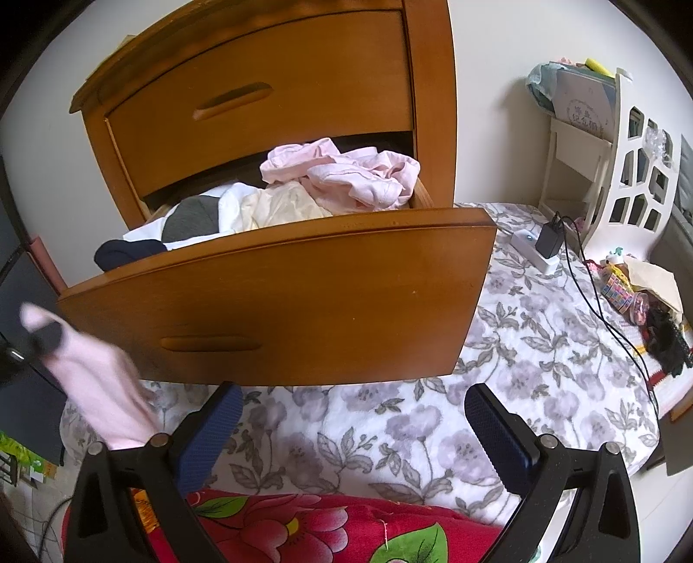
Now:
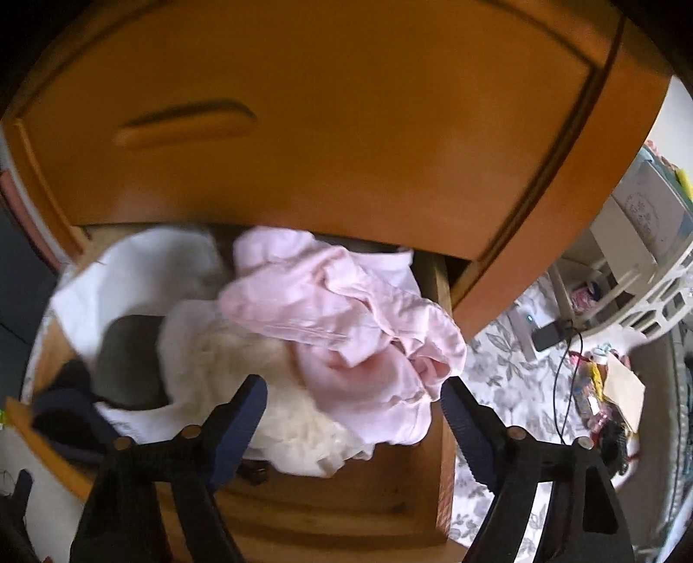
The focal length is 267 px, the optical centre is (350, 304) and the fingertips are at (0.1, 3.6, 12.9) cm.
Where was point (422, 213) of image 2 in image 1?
[362, 112]
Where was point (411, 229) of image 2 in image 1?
[359, 123]
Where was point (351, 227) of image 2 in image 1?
[326, 132]
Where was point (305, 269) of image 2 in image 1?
[308, 148]
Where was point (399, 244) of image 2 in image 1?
[357, 133]
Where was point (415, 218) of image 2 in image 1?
[359, 116]
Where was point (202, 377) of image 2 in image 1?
[248, 216]
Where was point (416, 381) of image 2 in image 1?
[382, 174]
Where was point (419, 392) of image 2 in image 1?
[387, 177]
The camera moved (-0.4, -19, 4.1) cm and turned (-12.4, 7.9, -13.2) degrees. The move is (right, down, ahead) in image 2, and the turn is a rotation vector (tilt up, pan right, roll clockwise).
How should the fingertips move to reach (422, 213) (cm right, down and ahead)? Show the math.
Match in image 1: (362, 112)
Lens distortion: too large to triangulate
Depth by eye ≈ 13.7 cm
Right of the camera ≈ 3.9 cm
Down from the camera ≈ -5.0 cm
From the fingertips = (right, down, depth) - fingertips = (3.9, -5.0, 13.7) - (0.1, 3.6, 12.9) = (3.8, -8.6, 0.8) cm
Between the fingers? no
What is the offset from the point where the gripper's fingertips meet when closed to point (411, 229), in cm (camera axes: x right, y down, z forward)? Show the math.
Match in image 1: (359, 123)
Lens distortion: too large to triangulate
Depth by eye ≈ 14.8 cm
Right of the camera ≈ 3.5 cm
Down from the camera ≈ -4.4 cm
From the fingertips = (right, down, depth) - fingertips = (3.5, -4.4, 14.8) - (0.1, 3.6, 12.9) = (3.4, -8.0, 1.9) cm
Between the fingers? no
